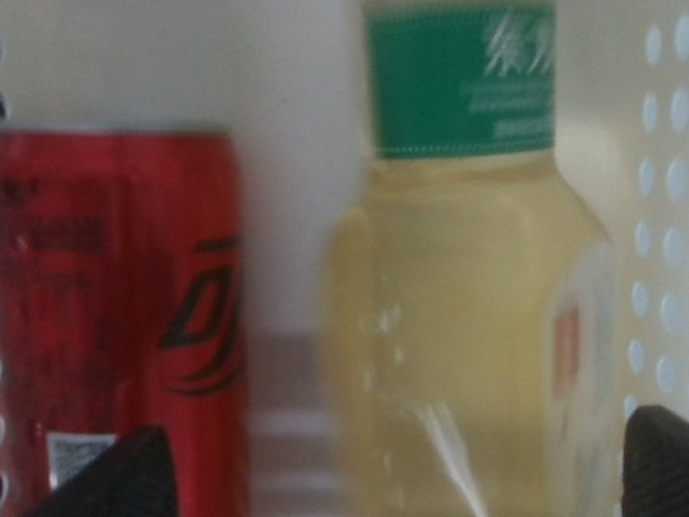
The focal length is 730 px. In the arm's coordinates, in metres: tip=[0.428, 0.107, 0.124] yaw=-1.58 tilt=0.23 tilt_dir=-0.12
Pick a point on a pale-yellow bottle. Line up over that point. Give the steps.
Pale-yellow bottle: pixel (472, 333)
Spot straight below the gripper: (390, 350)
Gap right in the image ≈ 0.023 m
Gap up in the image ≈ 0.005 m
Image right, in the arm's axes = (cos(yaw), sin(yaw)) = (cos(-1.58), sin(-1.58)) = (-0.009, -1.000)
Image up, in the arm's axes = (-sin(yaw), cos(yaw)) = (1.000, -0.009)
Move = gap right * image right + gap up * image up = 0.023 * (-0.009, -1.000) + 0.005 * (1.000, -0.009) = (0.005, -0.023) m
Goal = tip + move = (0.428, 0.107) + (0.005, -0.023) = (0.433, 0.084) m
Length of the move = sqrt(0.005^2 + (-0.023)^2) = 0.024 m
Lined up before the move (within 0.02 m)? 0.024 >= 0.02, so no
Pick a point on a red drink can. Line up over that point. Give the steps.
Red drink can: pixel (124, 302)
Spot straight below the gripper: (390, 350)
Gap right in the image ≈ -0.066 m
Gap up in the image ≈ 0.020 m
Image right, in the arm's axes = (cos(yaw), sin(yaw)) = (cos(-1.58), sin(-1.58)) = (-0.009, -1.000)
Image up, in the arm's axes = (-sin(yaw), cos(yaw)) = (1.000, -0.009)
Move = gap right * image right + gap up * image up = -0.066 * (-0.009, -1.000) + 0.020 * (1.000, -0.009) = (0.021, 0.066) m
Goal = tip + move = (0.428, 0.107) + (0.021, 0.066) = (0.449, 0.173) m
Length of the move = sqrt(0.021^2 + 0.066^2) = 0.069 m
Lined up before the move (within 0.02 m)? 0.069 >= 0.02, so no
